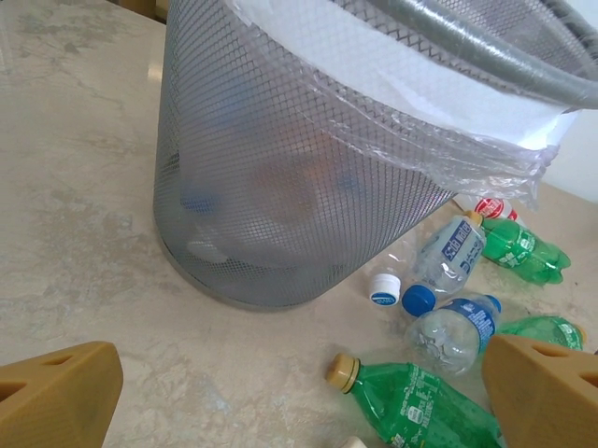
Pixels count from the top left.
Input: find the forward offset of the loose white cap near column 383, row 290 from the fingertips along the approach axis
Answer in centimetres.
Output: Around 22.7 centimetres.
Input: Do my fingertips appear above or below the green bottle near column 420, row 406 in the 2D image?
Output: Above.
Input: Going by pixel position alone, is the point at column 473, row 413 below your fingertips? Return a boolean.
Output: True.
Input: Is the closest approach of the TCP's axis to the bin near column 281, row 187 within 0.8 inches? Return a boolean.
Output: True
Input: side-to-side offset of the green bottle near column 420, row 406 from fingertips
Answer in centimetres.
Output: Right by 10.6 centimetres.
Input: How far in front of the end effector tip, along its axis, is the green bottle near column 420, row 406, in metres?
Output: Around 0.141 metres.
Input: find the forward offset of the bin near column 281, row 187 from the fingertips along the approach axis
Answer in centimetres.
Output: Around 11.6 centimetres.
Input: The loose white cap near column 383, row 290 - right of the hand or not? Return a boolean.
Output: True
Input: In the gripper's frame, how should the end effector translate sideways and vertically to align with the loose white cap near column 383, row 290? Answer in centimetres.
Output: Right by 8.5 centimetres / down by 14.9 centimetres.
